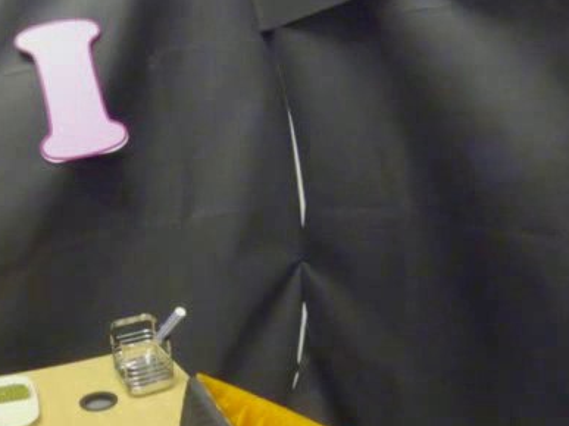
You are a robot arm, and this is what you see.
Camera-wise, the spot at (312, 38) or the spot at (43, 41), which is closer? spot at (43, 41)
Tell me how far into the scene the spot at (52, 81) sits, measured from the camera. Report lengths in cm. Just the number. 74.5
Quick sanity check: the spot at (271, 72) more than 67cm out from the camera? Yep
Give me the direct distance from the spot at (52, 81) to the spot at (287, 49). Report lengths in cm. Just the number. 47.3
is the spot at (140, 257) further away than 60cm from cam Yep
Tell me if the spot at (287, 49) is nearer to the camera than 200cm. Yep
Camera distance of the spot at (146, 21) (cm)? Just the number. 83.4
